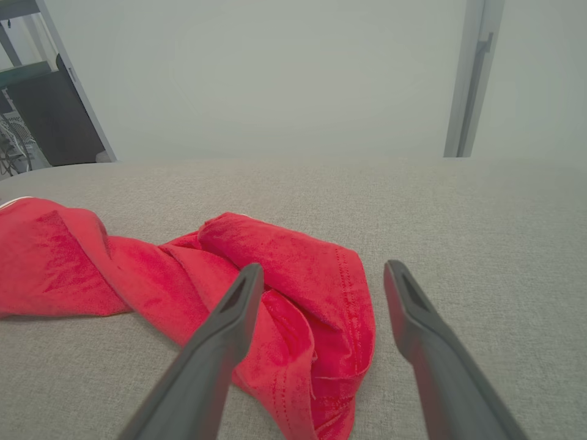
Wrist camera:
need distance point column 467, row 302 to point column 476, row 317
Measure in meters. about 0.014 meters
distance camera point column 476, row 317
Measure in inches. about 8.1 inches
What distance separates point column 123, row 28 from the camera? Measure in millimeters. about 768 millimeters
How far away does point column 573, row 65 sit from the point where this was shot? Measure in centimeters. about 56.5 centimeters
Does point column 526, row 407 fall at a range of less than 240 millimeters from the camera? yes
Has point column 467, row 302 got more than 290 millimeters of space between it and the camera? no
